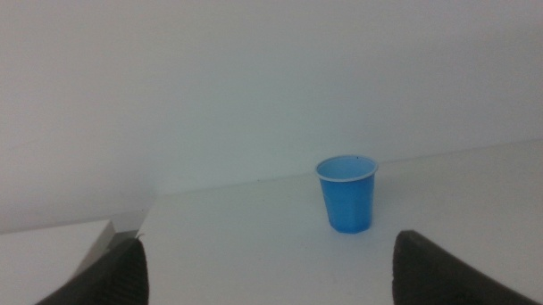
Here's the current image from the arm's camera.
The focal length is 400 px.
Operator: left or right of the jaws: the cup located at column 343, row 210
Robot: right
